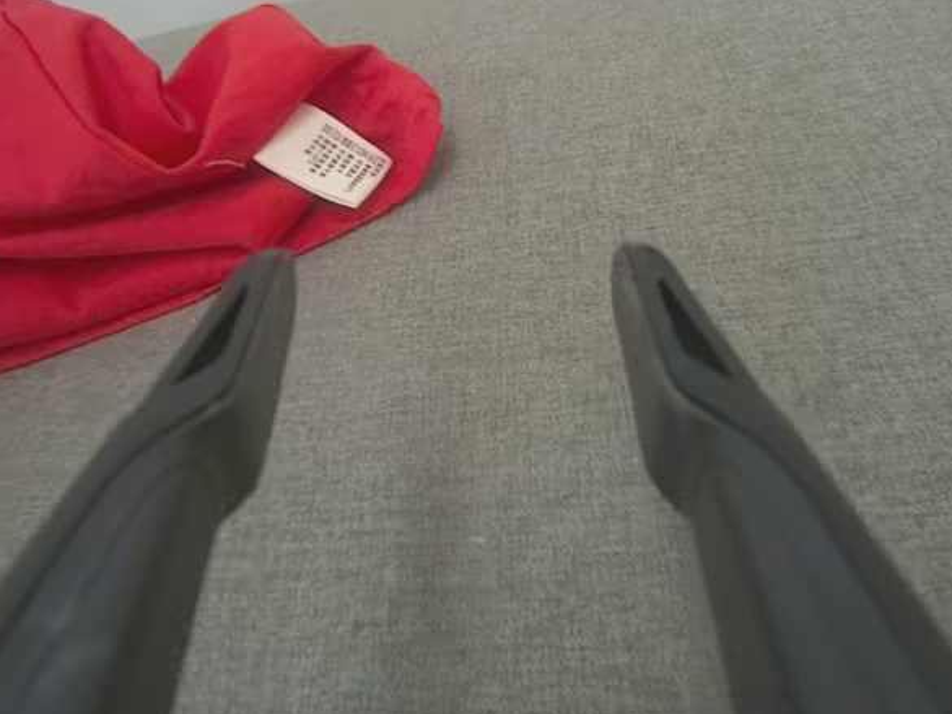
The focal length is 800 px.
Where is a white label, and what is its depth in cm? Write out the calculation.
Pixel: (319, 155)
Edge pixels: (280, 129), (371, 190)
Span in the image = √((371 - 280)² + (190 - 129)²) = 110 px
Physical span ≈ 2.9 cm
Depth = focal length · physical span / span in the image = 800 · 2.9 / 110 = 21.1 cm
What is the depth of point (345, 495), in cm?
15.7
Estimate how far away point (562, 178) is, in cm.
20.7
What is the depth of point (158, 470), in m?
0.073
